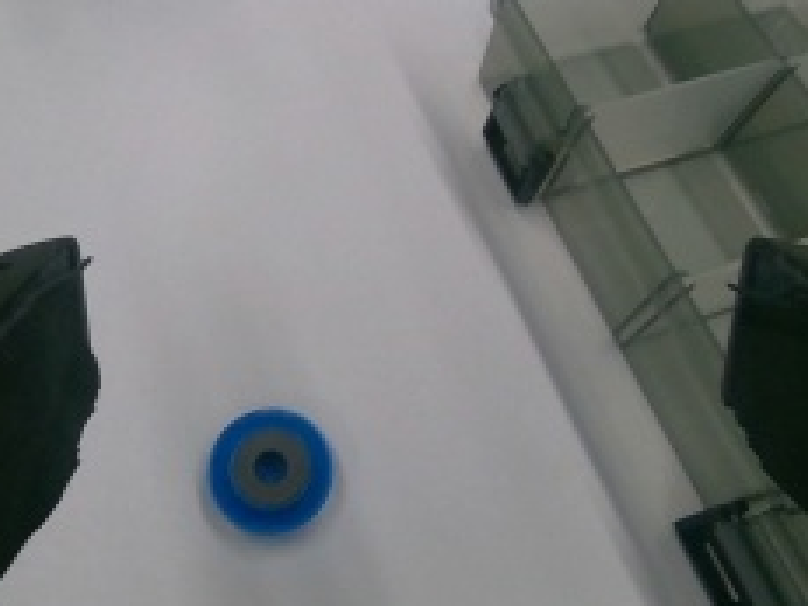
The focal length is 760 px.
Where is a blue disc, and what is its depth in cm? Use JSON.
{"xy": [271, 457], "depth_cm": 18.2}
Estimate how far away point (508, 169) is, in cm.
22.1
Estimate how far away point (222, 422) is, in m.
0.190
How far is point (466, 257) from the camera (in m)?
0.217
